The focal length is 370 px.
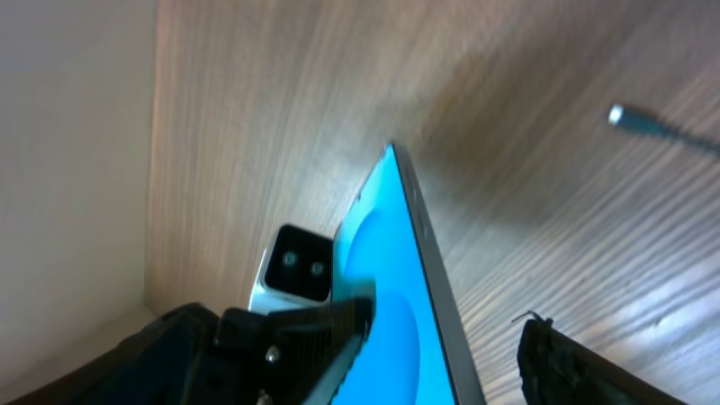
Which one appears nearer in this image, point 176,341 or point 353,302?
point 176,341

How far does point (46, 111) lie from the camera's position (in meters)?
0.433

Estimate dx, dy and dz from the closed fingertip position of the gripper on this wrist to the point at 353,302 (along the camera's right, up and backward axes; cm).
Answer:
(-0.1, -0.2, -3.9)

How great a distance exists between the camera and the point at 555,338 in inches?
3.14

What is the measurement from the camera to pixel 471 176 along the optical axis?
0.331 meters

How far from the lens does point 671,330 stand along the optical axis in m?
0.294

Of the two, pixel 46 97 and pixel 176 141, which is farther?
pixel 176 141

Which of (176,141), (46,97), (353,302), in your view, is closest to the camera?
(353,302)

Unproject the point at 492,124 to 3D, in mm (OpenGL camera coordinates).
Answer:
(114, 65, -305)

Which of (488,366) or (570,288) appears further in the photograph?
(488,366)

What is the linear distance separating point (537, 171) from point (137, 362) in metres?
0.305

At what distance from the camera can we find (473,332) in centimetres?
39.5

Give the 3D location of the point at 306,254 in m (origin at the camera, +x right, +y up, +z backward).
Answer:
(-0.030, -0.032, -0.224)

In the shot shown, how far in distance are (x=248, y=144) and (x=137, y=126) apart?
212 millimetres

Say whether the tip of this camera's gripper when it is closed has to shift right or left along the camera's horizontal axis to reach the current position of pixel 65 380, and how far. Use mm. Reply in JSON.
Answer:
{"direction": "left", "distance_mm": 49}

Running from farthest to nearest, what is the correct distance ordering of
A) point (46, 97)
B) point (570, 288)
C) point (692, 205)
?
1. point (46, 97)
2. point (570, 288)
3. point (692, 205)

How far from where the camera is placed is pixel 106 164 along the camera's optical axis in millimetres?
546

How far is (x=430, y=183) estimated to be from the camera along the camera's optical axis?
0.356m

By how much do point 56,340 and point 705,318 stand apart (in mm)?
965

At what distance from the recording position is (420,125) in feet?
1.112

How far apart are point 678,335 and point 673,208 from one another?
4.41 inches

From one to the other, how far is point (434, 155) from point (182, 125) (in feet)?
1.244

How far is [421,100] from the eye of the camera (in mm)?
329

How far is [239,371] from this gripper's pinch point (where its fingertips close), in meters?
0.097

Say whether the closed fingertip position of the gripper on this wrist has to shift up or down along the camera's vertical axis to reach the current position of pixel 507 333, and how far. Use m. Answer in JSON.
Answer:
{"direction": "down", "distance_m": 0.101}

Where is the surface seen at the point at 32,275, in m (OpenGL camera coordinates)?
(-0.503, -0.114, -0.561)

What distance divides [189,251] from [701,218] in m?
0.680
